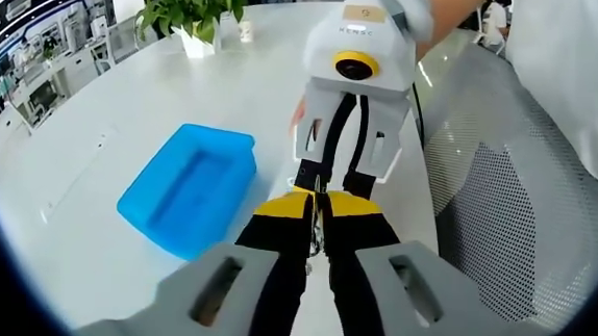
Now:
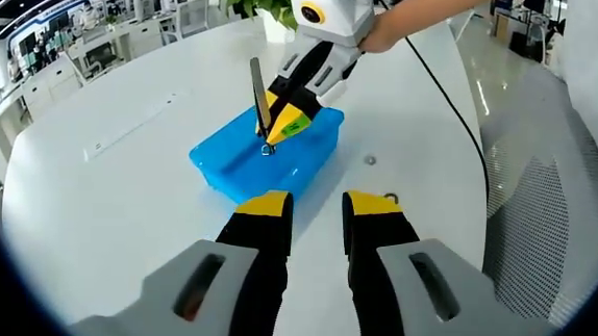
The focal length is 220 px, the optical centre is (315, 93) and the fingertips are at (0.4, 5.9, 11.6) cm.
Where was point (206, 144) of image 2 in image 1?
[132, 190]
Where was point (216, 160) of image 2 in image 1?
[143, 208]
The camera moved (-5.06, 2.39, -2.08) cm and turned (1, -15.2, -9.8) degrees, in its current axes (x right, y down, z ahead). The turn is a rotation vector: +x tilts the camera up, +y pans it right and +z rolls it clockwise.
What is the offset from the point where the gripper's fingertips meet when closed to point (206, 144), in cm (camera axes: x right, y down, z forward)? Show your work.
Same point in image 1: (132, 190)
Lens distortion: too large to triangulate
Estimated depth ≈ 23.4 cm
Right of the camera ≈ -13.0 cm
Down from the camera ≈ 6.0 cm
Offset = (right, down, depth) - fingertips = (-13.0, 6.0, 23.4) - (0.4, 5.9, 11.6) = (-13.4, 0.1, 11.8) cm
Would the fingertips close on that exact spot? no
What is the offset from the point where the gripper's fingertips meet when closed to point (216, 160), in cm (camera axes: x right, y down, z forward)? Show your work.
Same point in image 1: (143, 208)
Lens distortion: too large to triangulate
Estimated depth ≈ 24.8 cm
Right of the camera ≈ -12.6 cm
Down from the camera ≈ 8.5 cm
Offset = (right, down, depth) - fingertips = (-12.6, 8.5, 24.8) - (0.4, 5.9, 11.6) = (-13.0, 2.6, 13.2) cm
Would the fingertips close on that exact spot? no
